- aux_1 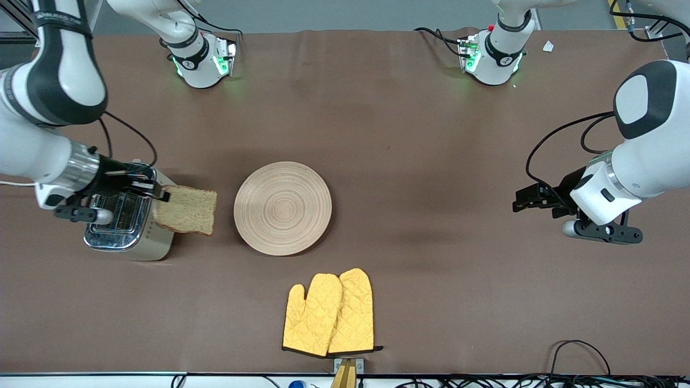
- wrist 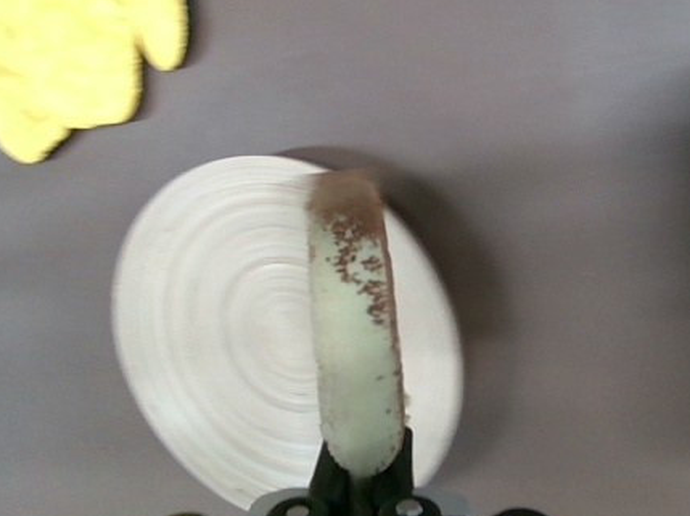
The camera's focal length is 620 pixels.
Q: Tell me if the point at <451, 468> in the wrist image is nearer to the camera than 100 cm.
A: yes
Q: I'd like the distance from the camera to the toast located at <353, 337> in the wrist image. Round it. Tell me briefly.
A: Maybe 14 cm.
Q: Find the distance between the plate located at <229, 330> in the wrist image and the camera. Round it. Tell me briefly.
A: Close to 53 cm.
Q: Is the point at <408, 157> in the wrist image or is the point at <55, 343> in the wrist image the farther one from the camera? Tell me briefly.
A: The point at <55, 343> in the wrist image.
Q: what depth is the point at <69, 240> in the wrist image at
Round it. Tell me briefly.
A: Close to 61 cm.
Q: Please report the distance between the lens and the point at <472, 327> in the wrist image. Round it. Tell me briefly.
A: 46 cm from the camera.
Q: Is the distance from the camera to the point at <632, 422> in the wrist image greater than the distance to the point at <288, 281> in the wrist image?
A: no
